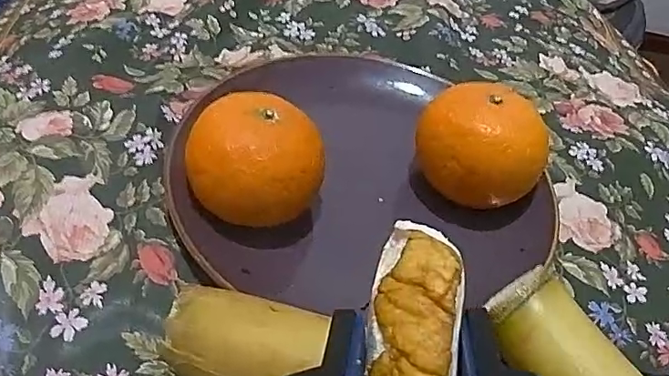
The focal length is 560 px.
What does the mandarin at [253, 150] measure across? To grasp the mandarin at [253, 150], the gripper must open about 6.1 centimetres.
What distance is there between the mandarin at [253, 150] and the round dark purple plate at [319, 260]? The straight-line distance between the mandarin at [253, 150] and the round dark purple plate at [319, 260] is 5.7 centimetres.
